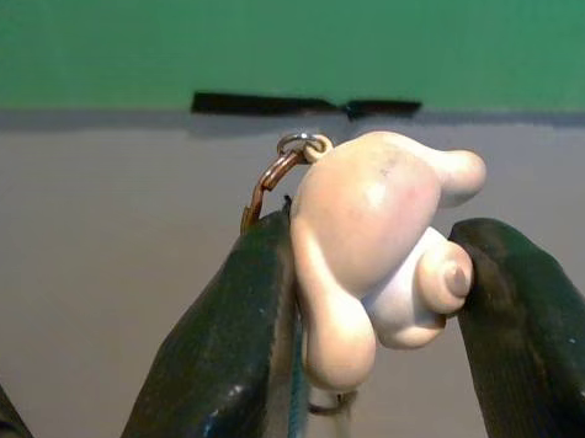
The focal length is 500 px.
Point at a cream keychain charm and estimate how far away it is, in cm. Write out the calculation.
Location: (373, 247)
Endpoints: (338, 390), (373, 133)
Apparent size = √((373 − 338)² + (390 − 133)²) = 259 px
Actual size ≈ 4.4 cm
Depth = focal length × actual size ÷ apparent size = 500 × 4.4 ÷ 259 = 8.5 cm
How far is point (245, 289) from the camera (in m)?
0.070
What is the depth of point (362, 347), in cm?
8.0
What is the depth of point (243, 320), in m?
0.065
